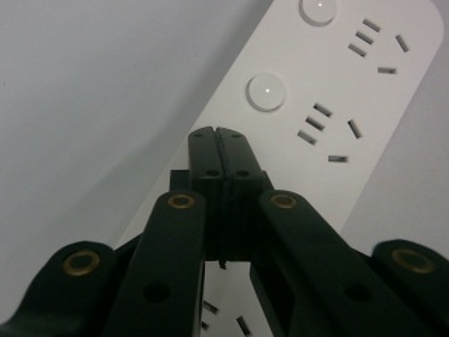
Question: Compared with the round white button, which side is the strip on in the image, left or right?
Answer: right

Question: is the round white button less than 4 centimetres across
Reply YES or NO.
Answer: YES

